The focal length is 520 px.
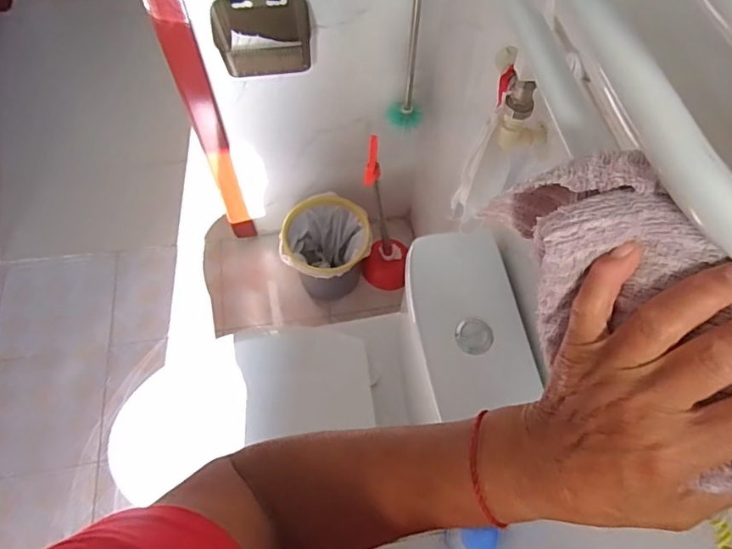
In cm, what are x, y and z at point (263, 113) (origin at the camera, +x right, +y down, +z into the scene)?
(-24.2, -38.7, 123.8)

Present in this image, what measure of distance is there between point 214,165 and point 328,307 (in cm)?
52.1

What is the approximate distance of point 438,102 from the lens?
1269mm

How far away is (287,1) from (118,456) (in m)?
0.90

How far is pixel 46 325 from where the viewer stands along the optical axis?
5.064 ft

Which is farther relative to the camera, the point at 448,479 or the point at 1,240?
the point at 1,240

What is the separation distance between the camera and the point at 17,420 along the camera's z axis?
4.809 ft

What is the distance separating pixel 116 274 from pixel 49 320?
0.21 m

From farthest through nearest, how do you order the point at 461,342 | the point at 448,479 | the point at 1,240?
the point at 1,240, the point at 461,342, the point at 448,479

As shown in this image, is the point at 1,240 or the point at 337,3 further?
the point at 1,240

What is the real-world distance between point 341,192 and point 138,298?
67.6 centimetres

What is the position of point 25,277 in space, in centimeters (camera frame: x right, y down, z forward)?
(-99.9, 0.2, 160.9)

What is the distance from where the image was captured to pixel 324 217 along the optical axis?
4.900 ft

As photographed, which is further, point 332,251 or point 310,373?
point 332,251

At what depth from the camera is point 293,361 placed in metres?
1.01

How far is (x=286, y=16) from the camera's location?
1.00 m

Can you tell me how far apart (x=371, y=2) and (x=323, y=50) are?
143mm

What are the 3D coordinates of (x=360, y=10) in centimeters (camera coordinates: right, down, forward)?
(-1.0, -53.8, 102.6)

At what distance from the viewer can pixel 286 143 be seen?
4.392 ft

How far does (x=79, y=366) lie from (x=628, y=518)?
5.235 feet

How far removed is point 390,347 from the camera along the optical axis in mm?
1033

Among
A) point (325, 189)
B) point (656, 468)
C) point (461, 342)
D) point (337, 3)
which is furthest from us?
point (325, 189)

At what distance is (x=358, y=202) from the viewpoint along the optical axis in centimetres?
151.4
